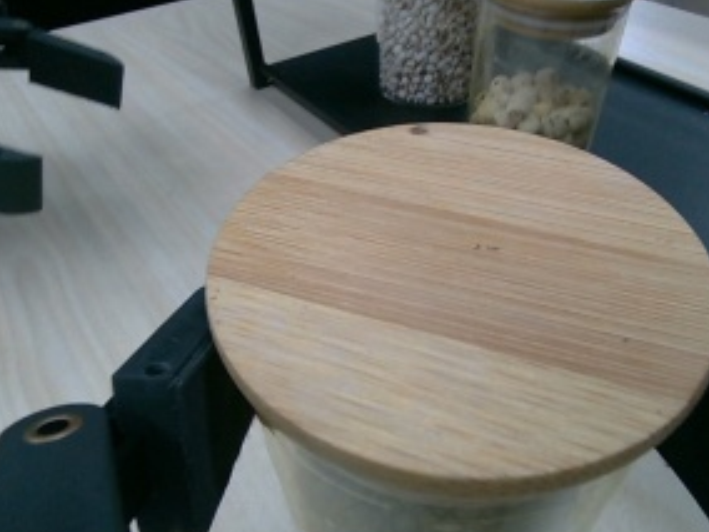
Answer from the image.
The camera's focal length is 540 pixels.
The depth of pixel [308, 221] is 8.6 cm.
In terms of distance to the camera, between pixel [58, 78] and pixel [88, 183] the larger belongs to pixel [88, 183].
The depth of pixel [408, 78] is 36.1 cm.
